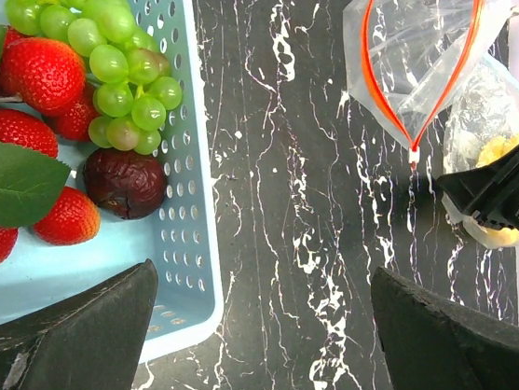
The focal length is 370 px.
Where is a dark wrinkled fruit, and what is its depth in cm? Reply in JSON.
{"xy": [126, 182], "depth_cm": 21.2}
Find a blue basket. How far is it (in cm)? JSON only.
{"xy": [41, 274], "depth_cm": 23.1}
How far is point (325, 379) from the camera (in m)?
0.39
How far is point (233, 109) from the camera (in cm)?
31.6
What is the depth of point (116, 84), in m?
0.19
